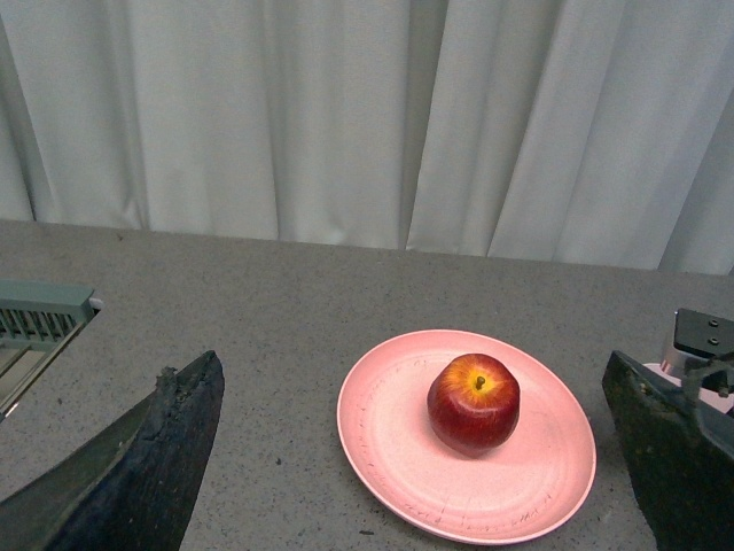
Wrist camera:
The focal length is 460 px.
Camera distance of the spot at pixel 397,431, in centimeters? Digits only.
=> 42.0
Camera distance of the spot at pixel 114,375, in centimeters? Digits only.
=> 47.2
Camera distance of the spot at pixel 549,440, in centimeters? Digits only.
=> 41.9
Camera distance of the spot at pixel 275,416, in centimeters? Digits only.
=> 43.6
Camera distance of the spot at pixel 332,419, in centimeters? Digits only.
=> 43.5
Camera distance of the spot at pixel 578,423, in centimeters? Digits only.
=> 41.7
